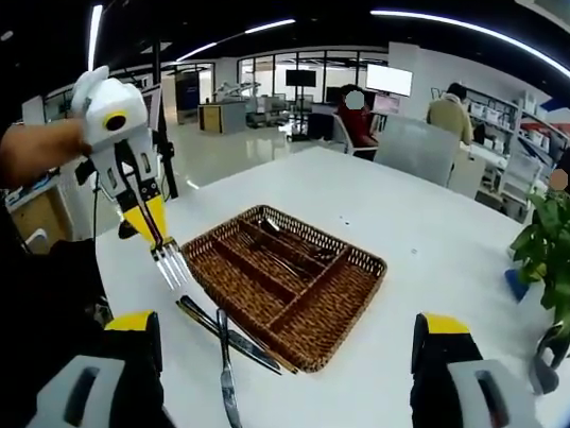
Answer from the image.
deeper of the spot at (132, 120) and the spot at (153, 167): The spot at (153, 167)
camera depth of the spot at (266, 296): 0.40 m
the spot at (407, 235) depth (from camera): 0.57 m
